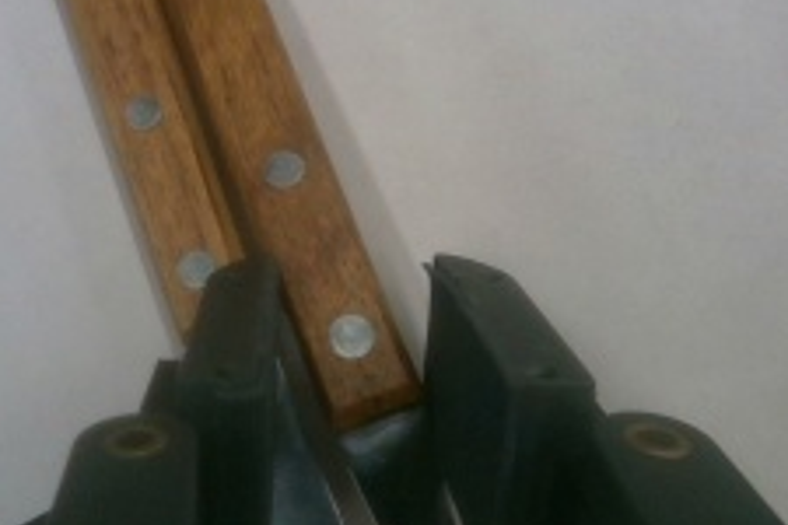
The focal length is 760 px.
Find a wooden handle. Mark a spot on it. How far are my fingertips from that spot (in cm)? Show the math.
Where the fingertips would meet: pixel (346, 310), depth ≈ 11.2 cm
Wooden handle: pixel (295, 215), depth ≈ 9.2 cm
Forward = object depth - fingertip depth = 9.2 - 11.2 = -2.0 cm
Right of the fingertips ≈ -0.8 cm
Down from the fingertips ≈ -1.3 cm
Total distance = √(forward² + right² + down²) = √((-2.0)² + (-0.8)² + (-1.3)²) = 2.5 cm
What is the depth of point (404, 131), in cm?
12.9
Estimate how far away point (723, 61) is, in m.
0.130
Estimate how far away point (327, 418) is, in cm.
8.5
